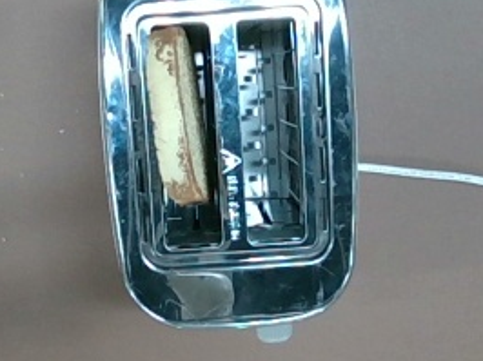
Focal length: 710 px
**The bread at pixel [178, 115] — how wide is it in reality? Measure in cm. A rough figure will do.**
To fit around the bread at pixel [178, 115], the fingers should spread 3 cm.

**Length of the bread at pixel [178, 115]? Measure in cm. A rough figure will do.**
From one end to the other, the bread at pixel [178, 115] is roughly 11 cm.

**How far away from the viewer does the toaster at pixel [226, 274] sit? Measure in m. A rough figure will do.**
The camera sees the toaster at pixel [226, 274] at a depth of 0.44 m.

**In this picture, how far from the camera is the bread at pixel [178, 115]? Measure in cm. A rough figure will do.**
The bread at pixel [178, 115] sits 41 cm from the camera.

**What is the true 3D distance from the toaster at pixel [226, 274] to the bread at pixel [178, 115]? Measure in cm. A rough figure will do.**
The toaster at pixel [226, 274] and the bread at pixel [178, 115] are 11 cm apart.

